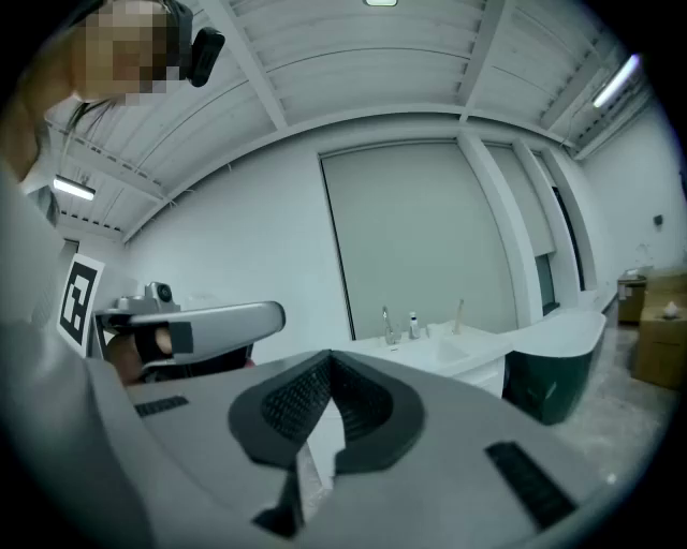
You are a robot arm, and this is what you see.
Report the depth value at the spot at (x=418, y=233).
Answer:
1.183 m.
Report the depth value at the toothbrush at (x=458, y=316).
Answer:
0.835 m.
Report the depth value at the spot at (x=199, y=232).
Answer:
1.303 m.
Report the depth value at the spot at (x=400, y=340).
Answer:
0.903 m.
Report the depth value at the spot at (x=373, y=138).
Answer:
1.254 m.
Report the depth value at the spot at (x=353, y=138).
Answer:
1.237 m.
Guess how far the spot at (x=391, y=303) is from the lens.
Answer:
1.138 m.
